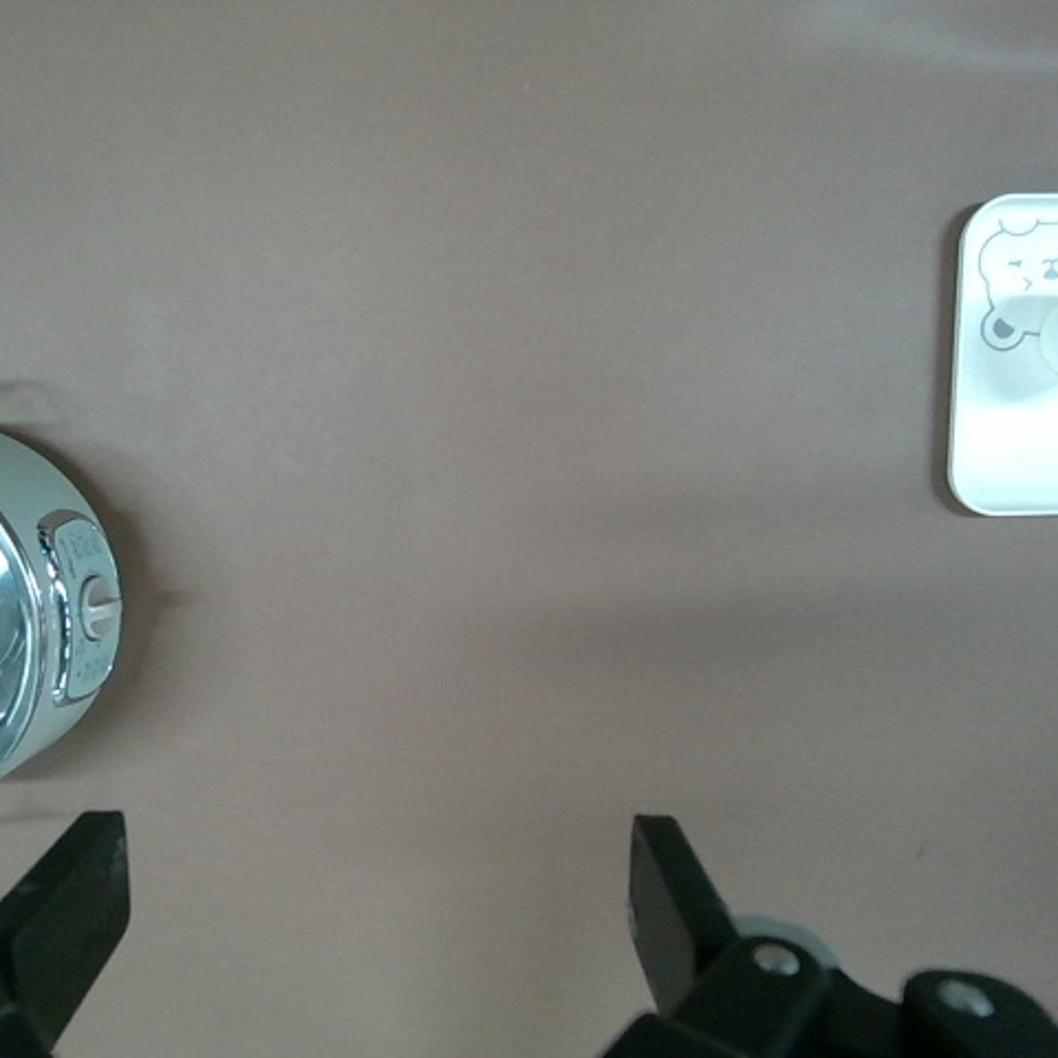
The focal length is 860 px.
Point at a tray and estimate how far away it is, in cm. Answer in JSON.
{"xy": [1021, 450], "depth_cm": 60.6}
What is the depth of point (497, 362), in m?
0.605
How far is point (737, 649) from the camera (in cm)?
62.7
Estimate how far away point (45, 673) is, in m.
0.506
